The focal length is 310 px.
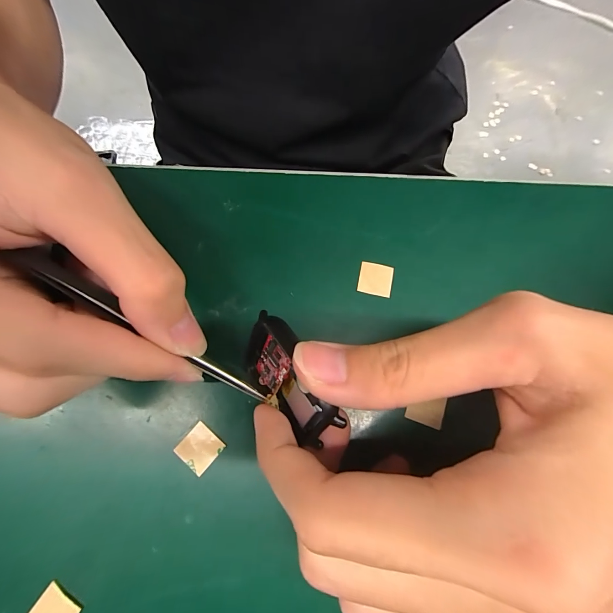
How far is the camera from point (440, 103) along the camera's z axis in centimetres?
34.0

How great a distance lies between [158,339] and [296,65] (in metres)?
0.262

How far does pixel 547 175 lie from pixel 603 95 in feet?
1.399

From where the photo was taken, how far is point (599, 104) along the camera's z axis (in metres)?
1.153

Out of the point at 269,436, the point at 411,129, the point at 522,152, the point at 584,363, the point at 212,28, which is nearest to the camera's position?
the point at 584,363

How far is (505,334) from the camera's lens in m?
0.082

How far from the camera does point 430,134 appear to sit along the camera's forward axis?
346mm

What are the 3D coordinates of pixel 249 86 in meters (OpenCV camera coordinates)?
(-0.050, -0.189, 0.276)

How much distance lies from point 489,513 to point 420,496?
14mm

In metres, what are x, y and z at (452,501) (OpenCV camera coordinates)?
(0.032, 0.043, 0.067)

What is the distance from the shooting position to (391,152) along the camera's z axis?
33.1 cm

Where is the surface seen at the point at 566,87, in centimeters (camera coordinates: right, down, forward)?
(92.0, -77.4, 115.8)

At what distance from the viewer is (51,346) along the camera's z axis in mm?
82

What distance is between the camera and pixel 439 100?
338 mm

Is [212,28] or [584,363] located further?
[212,28]

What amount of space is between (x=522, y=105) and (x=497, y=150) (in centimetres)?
23.2

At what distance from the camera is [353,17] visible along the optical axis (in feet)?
0.749

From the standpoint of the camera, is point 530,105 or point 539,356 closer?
point 539,356

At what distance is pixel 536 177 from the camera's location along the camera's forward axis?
1.076 meters

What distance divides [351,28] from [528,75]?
4.402 feet

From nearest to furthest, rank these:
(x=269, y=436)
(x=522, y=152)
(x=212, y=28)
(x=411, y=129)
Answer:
(x=269, y=436) → (x=212, y=28) → (x=411, y=129) → (x=522, y=152)

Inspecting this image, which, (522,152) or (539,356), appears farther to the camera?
(522,152)
